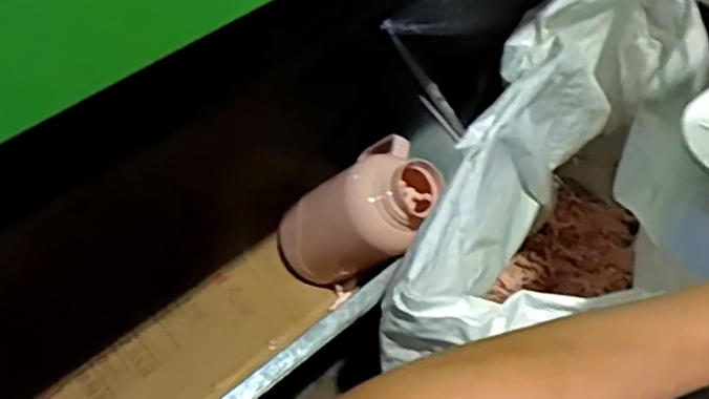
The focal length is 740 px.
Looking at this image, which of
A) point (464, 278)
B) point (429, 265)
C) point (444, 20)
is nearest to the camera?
point (429, 265)

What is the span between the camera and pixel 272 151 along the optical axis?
3.516 feet

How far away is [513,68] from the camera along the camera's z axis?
1.063 meters

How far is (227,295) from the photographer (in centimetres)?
97.5

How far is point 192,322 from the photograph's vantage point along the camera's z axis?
0.957 metres

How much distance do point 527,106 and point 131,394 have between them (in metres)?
0.605

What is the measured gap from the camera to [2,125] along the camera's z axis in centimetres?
42.7

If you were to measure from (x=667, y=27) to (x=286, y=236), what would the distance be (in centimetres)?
63.1

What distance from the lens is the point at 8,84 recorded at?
1.307 ft

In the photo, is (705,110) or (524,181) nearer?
(705,110)

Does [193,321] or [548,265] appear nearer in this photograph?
[193,321]

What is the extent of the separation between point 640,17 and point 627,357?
85.3 cm

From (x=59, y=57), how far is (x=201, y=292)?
0.596 metres

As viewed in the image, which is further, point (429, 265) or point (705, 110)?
point (429, 265)

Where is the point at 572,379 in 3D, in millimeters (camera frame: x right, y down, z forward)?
(116, 95, 391)

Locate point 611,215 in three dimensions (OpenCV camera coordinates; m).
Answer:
(0.433, 0.027, 1.237)

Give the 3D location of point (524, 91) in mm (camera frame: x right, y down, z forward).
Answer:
(212, -134, 917)

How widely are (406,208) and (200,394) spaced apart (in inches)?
13.99

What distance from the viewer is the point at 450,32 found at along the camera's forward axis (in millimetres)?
1040

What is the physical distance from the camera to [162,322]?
3.122 feet

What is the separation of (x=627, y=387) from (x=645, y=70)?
804mm

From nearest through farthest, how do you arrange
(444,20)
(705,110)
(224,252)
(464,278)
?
(705,110) < (464,278) < (444,20) < (224,252)

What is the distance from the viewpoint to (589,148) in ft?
4.115
